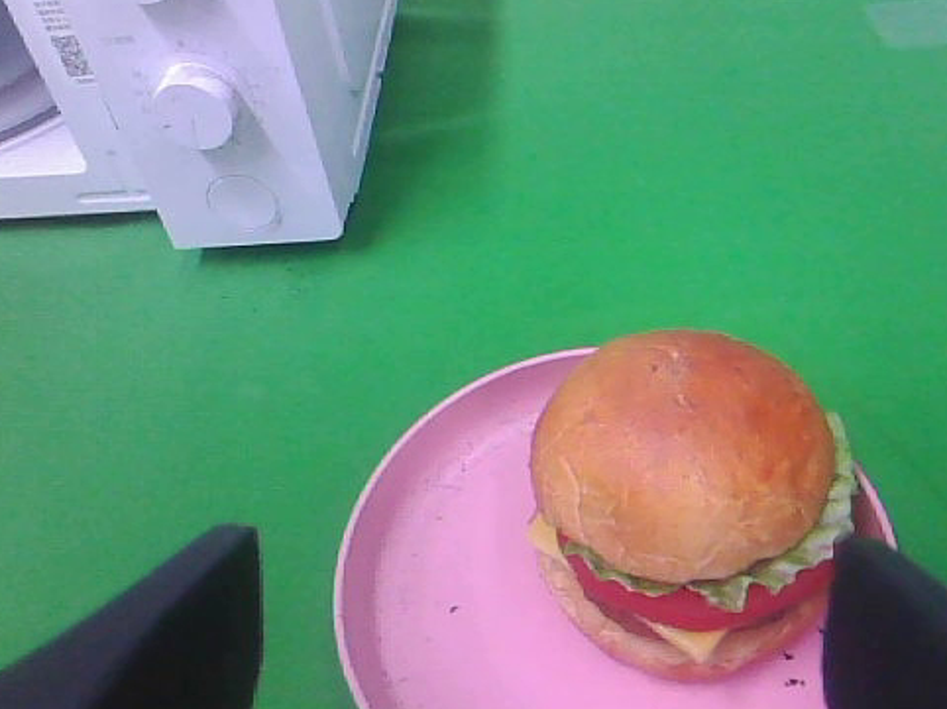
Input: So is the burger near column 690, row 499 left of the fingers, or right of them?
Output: The answer is right.
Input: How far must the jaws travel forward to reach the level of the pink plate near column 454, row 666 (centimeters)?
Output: Around 21.1 centimetres to go.
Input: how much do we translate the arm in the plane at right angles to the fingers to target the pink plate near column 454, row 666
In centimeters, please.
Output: 3.4 centimetres left and 18.0 centimetres down.
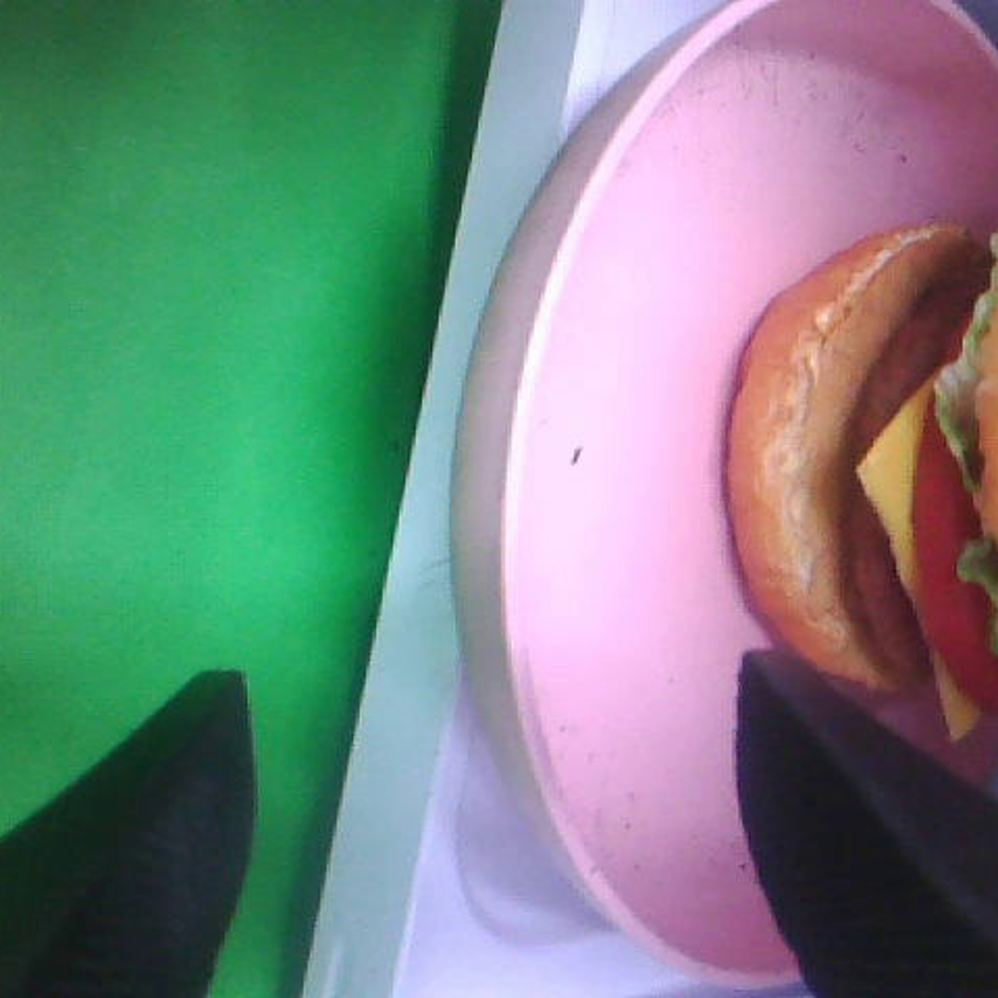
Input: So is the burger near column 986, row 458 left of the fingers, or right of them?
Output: The answer is right.
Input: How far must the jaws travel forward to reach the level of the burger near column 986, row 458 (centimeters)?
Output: Around 8.4 centimetres to go.
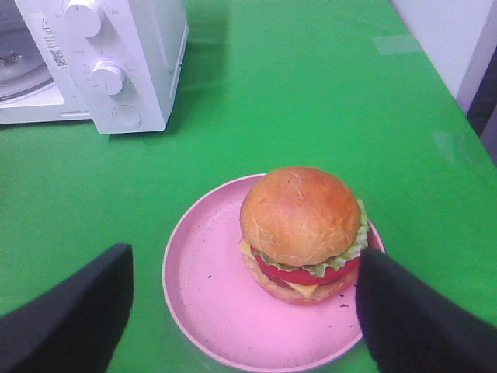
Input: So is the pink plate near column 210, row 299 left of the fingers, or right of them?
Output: The answer is left.
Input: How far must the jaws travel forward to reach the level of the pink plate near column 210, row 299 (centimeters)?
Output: Around 21.2 centimetres to go.
